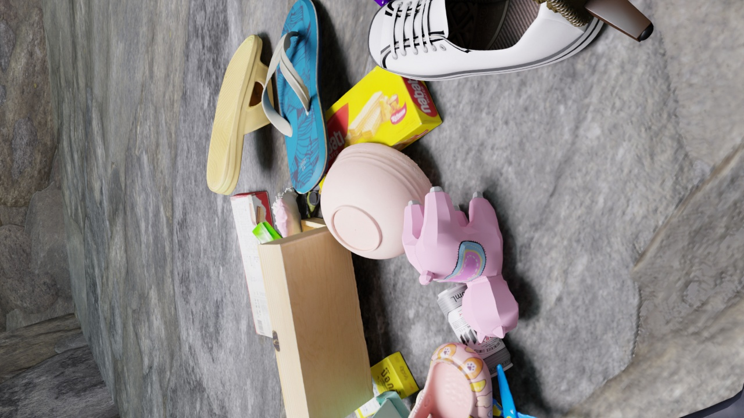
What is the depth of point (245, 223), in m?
0.974
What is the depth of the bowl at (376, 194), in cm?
64.3
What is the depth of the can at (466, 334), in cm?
61.1
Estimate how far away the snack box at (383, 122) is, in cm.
67.4
